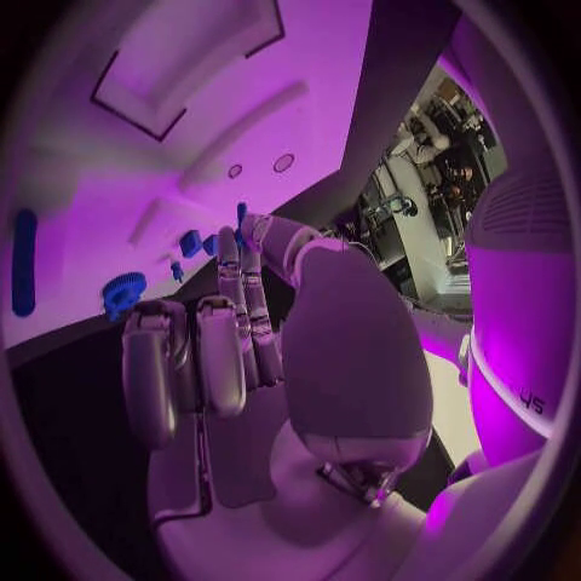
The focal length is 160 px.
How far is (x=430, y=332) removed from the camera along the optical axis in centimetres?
33.6

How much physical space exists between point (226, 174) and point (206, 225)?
0.067m

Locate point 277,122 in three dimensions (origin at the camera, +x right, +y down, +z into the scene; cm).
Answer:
(-0.6, -9.7, 9.4)

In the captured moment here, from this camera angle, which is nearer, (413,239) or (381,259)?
(381,259)

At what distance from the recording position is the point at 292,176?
176 mm

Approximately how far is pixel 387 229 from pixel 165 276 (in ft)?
5.359

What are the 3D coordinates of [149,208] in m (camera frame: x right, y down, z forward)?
(-0.106, -0.050, 0.093)

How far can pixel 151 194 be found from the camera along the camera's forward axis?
85 millimetres

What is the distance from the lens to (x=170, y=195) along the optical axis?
0.099m

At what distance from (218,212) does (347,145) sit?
174mm

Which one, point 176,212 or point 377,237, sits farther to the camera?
point 377,237

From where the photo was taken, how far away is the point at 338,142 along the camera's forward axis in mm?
154

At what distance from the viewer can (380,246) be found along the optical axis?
1307 millimetres

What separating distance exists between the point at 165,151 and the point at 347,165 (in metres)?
0.252

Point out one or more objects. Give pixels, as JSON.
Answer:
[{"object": "gear", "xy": [121, 294]}]

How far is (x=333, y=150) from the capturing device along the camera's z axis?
6.59 inches

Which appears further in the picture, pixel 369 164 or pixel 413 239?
pixel 413 239

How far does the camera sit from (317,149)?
151 mm
